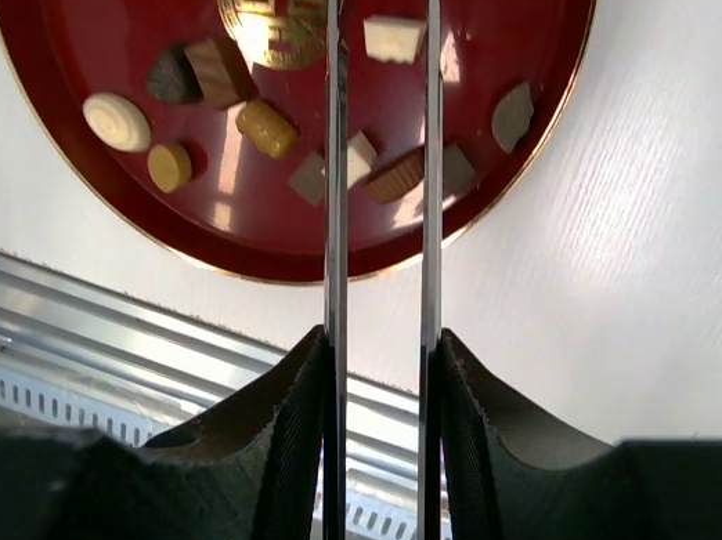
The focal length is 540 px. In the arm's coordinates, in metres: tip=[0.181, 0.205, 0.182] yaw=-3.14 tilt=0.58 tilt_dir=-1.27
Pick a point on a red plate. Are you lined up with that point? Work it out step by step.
Red plate: at (87, 28)
Going straight down, the gripper lands at: (439, 217)
Offset right in the picture ≈ -0.199 m
Offset up in the picture ≈ 0.096 m
Picture right, in the arm's axes = (cos(yaw), sin(yaw)) = (cos(-3.14), sin(-3.14)) = (-1.000, -0.002)
Picture up, in the arm's axes = (-sin(yaw), cos(yaw)) = (0.002, -1.000)
Move = offset right * picture right + offset up * picture up = -0.199 * (-1.000, -0.002) + 0.096 * (0.002, -1.000) = (0.199, -0.096) m
New position = tip + move = (0.181, 0.205) + (0.199, -0.096) = (0.380, 0.109) m
Length of the move = sqrt(0.199^2 + (-0.096)^2) = 0.221 m
Lined up (within 0.02 m)? 0.221 >= 0.02, so no
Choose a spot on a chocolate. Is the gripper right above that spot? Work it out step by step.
Chocolate: at (226, 80)
Going straight down, the gripper lands at: (439, 217)
Offset right in the picture ≈ -0.113 m
Offset up in the picture ≈ 0.068 m
Picture right, in the arm's axes = (cos(yaw), sin(yaw)) = (cos(-3.14), sin(-3.14)) = (-1.000, -0.002)
Picture up, in the arm's axes = (-sin(yaw), cos(yaw)) = (0.002, -1.000)
Move = offset right * picture right + offset up * picture up = -0.113 * (-1.000, -0.002) + 0.068 * (0.002, -1.000) = (0.113, -0.068) m
New position = tip + move = (0.181, 0.205) + (0.113, -0.068) = (0.294, 0.137) m
Length of the move = sqrt(0.113^2 + (-0.068)^2) = 0.132 m
Lined up (within 0.02 m)? 0.132 >= 0.02, so no
